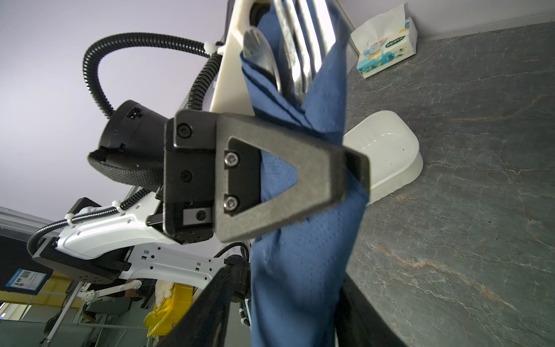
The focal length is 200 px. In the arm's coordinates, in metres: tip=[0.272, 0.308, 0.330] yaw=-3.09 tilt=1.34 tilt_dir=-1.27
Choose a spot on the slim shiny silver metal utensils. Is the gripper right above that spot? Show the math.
Slim shiny silver metal utensils: pixel (300, 45)
Where the gripper would land: (456, 331)
Gap right in the image ≈ 0.064 m, ignoring height (the point only appears left of the landing spot because of the viewpoint)
Gap up in the image ≈ 0.053 m
Image right, in the arm's axes = (cos(yaw), sin(yaw)) = (cos(-3.09), sin(-3.09)) = (-0.999, -0.052)
Image up, in the arm's axes = (-sin(yaw), cos(yaw)) = (0.052, -0.999)
Move = gap right × image right + gap up × image up = 0.064 × (-0.999, -0.052) + 0.053 × (0.052, -0.999) = (-0.061, -0.056) m
Goal = tip + move = (0.272, 0.308) + (-0.061, -0.056) = (0.211, 0.252) m
Length of the move = √((-0.061)² + (-0.056)²) = 0.083 m
Lined up (within 0.02 m)? 0.083 ≥ 0.02, so no
